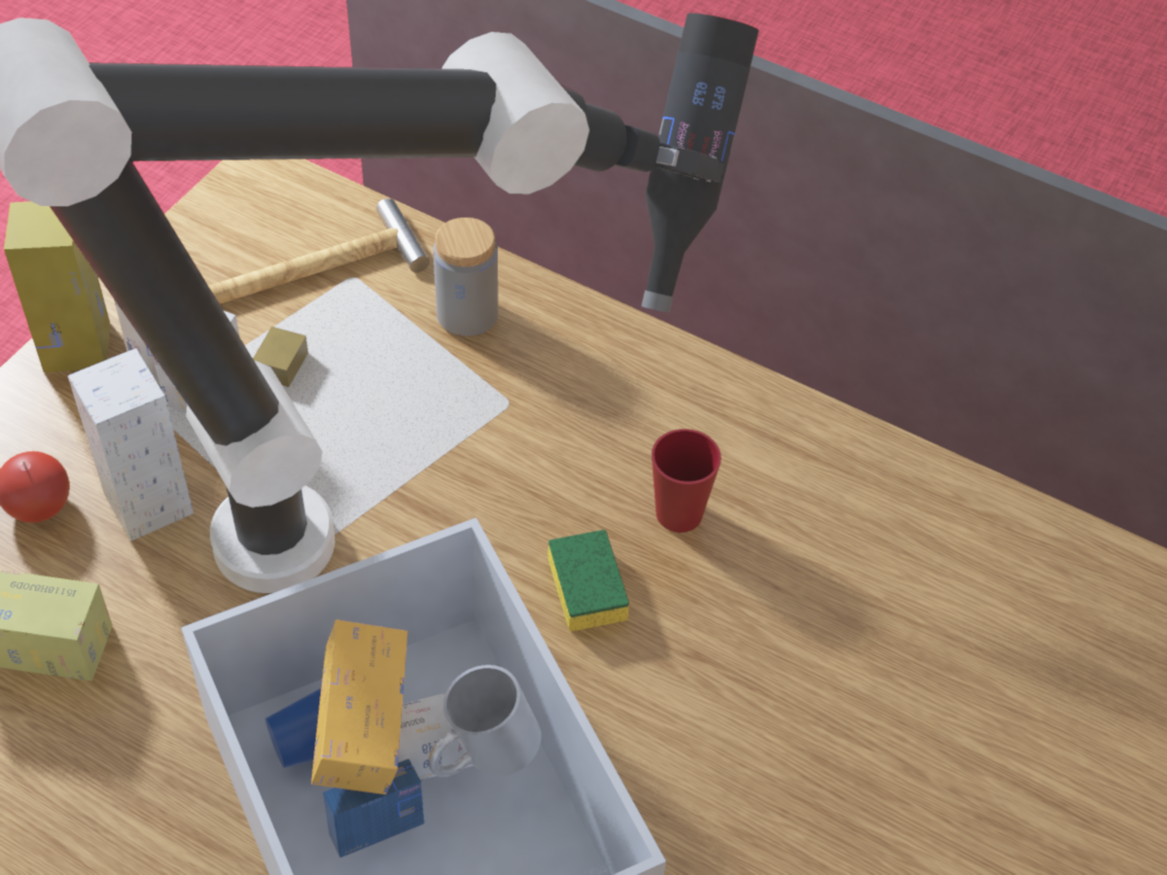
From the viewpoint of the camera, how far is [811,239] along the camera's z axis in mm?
2257

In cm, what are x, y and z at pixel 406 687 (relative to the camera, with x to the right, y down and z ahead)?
(-18.1, 25.6, 180.6)

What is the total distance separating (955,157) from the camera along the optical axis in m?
2.043

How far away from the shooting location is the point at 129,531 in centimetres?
189.9

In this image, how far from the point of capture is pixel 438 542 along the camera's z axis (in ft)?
5.650

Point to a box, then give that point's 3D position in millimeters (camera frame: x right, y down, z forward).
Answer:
(132, 443), at (-459, 6, 1803)

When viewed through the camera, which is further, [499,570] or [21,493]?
[21,493]

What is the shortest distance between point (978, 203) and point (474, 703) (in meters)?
0.874

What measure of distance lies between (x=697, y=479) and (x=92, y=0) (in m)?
2.148

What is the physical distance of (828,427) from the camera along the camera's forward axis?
2.040m

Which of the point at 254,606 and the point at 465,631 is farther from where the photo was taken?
the point at 465,631

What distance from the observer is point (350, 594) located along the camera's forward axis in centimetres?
172.0

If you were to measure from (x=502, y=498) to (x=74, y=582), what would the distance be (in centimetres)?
46.6

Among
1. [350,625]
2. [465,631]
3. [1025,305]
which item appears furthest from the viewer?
[1025,305]

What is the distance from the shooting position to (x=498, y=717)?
1674 millimetres

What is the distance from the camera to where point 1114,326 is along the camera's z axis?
2091 millimetres

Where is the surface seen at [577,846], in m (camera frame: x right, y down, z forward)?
(-0.006, 0.394, 1.704)

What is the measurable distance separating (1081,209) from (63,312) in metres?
1.150

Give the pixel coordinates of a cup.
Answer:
(684, 465)
